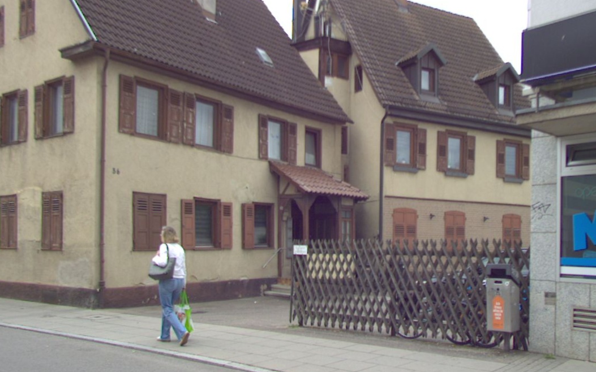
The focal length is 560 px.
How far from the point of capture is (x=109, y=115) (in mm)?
13600

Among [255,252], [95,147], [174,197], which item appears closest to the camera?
[95,147]

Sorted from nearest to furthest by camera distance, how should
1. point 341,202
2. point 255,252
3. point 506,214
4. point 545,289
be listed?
point 545,289 < point 255,252 < point 341,202 < point 506,214

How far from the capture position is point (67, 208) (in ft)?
45.1

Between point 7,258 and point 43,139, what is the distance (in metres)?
3.37

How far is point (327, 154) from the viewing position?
20167 mm

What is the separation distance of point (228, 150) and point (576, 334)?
11.4 meters

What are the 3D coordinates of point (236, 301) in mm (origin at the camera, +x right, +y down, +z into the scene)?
(-1737, 3215, 16125)

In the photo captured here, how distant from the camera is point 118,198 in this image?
13580mm

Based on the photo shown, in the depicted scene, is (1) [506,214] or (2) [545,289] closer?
(2) [545,289]

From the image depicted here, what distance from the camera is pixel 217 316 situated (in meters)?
12.3

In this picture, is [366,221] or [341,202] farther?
[366,221]

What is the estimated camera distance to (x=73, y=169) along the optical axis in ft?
44.9

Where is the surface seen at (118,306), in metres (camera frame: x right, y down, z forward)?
(-4.18, 2.74, 13.28)

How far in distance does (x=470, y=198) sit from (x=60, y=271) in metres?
14.5

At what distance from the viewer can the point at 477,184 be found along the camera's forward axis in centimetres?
2155

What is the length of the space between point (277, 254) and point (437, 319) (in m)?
9.85

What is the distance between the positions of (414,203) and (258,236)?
5.97m

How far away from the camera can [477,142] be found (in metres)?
21.7

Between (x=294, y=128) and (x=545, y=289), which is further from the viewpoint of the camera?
(x=294, y=128)

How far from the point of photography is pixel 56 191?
14143 mm

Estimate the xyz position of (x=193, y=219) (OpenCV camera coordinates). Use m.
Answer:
(-2.77, 0.88, 15.23)

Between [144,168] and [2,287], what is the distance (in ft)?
17.4
